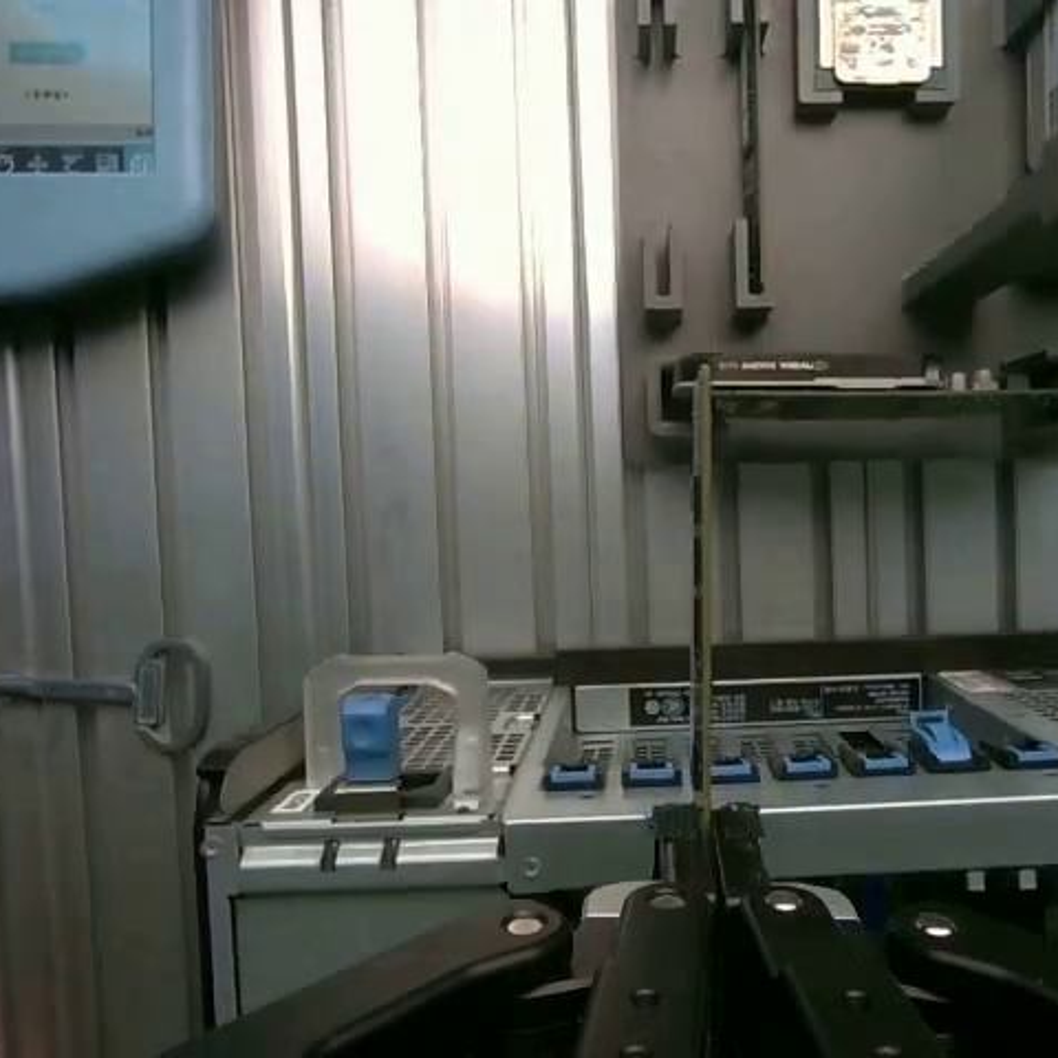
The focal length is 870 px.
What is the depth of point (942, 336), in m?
0.36
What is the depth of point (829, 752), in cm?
31.5
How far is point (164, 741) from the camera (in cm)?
36.4
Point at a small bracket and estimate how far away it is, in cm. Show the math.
Position in the image: (173, 732)
Opposite edges: (5, 697), (210, 697)
Span in pixels = 210 - 5 = 205 px
Real span: about 8.8 cm
Distance from the camera = focal length * real span / span in pixels = 870 * 8.8 / 205 = 37.3 cm
